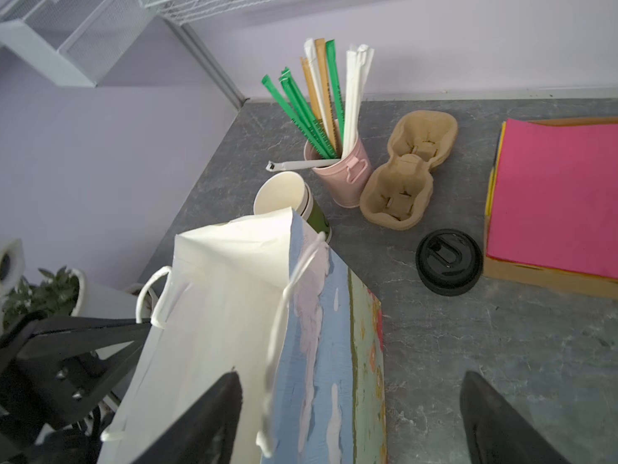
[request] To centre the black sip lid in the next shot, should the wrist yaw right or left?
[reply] Right.
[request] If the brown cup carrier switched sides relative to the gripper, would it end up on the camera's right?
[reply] No.
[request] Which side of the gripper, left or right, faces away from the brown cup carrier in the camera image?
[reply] Left.
